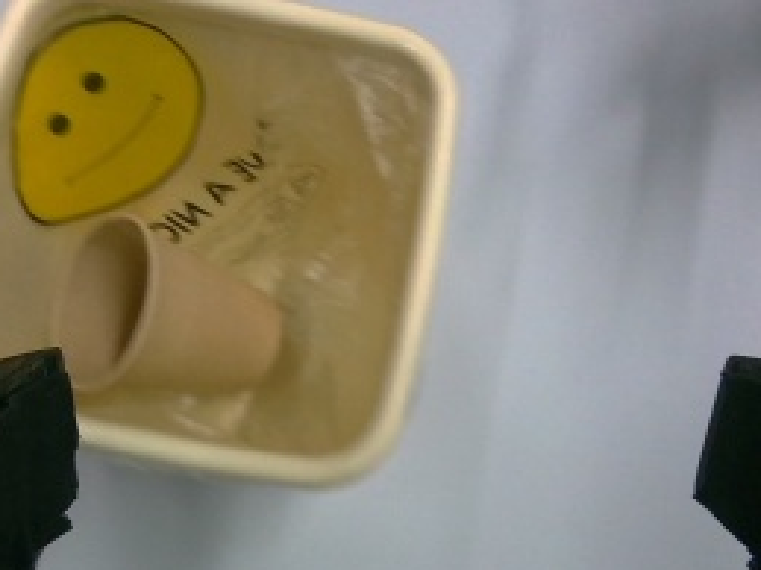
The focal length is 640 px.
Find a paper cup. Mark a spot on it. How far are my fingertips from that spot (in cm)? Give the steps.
Where the fingertips would meet: pixel (384, 389), depth ≈ 11.2 cm
Paper cup: pixel (163, 324), depth ≈ 24.0 cm
Forward = object depth - fingertip depth = 24.0 - 11.2 = 12.8 cm
Right of the fingertips ≈ -7.1 cm
Down from the fingertips ≈ -1.7 cm
Straight-line distance = √(forward² + right² + down²) = √(12.8² + (-7.1)² + (-1.7)²) = 14.7 cm
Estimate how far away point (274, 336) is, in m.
0.30
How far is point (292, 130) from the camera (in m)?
0.27
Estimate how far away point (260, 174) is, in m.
0.29
